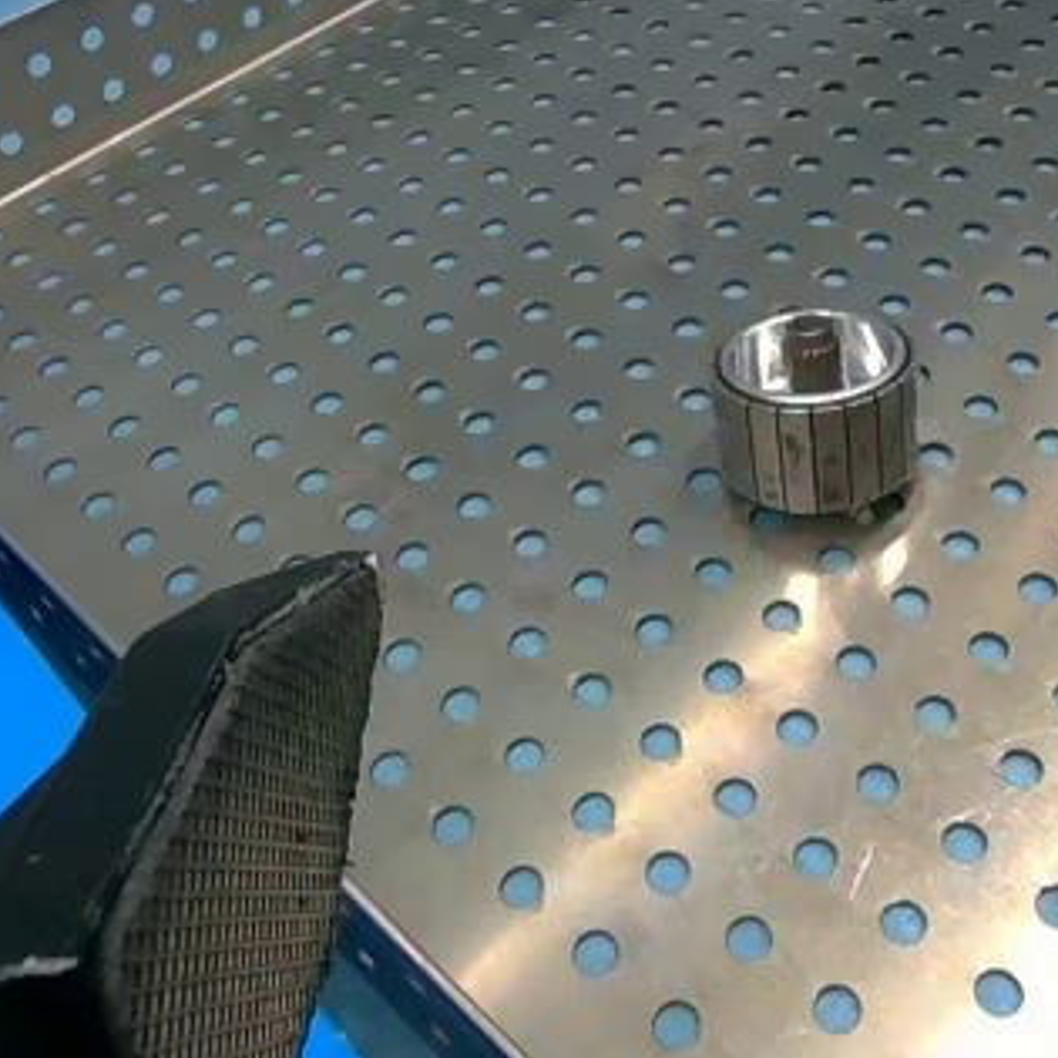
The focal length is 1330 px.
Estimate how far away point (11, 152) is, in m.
0.345
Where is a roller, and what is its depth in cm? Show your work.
Pixel: (811, 408)
Edges: (814, 310), (814, 515)
Span in pixels = 515 - 310 = 205 px
Actual span ~ 3.7 cm
Distance from the camera = focal length * actual span / span in pixels = 1330 * 3.7 / 205 = 24.0 cm
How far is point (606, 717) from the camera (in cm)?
21.4
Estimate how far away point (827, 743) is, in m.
0.207
